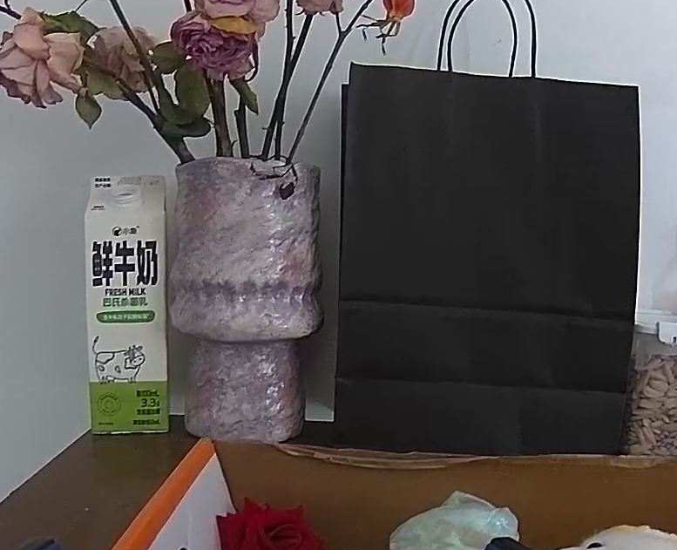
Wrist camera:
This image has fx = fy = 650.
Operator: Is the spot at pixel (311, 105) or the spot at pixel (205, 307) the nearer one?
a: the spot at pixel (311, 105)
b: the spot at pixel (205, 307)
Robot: b
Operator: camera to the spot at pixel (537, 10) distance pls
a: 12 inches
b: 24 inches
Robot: b
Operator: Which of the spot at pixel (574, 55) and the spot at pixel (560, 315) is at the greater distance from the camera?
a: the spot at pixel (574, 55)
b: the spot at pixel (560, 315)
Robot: a
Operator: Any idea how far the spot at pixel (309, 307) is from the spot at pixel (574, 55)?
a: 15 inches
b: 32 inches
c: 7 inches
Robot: a
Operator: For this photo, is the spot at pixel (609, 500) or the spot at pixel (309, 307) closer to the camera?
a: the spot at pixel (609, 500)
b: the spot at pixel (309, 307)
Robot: a
